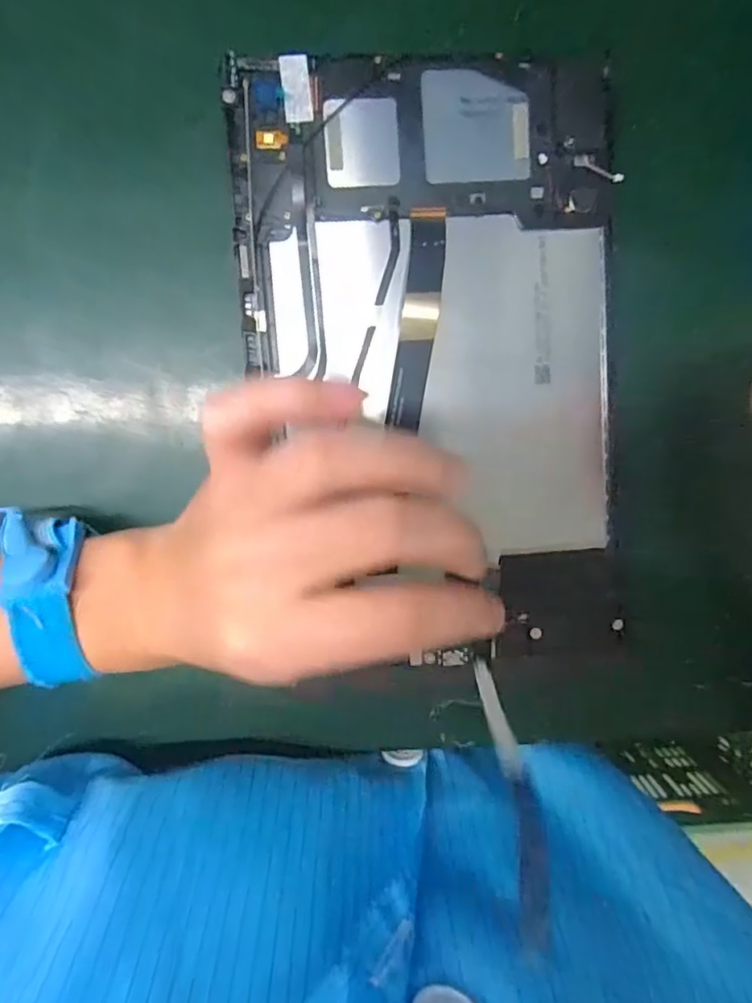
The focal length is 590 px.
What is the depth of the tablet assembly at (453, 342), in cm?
23.8
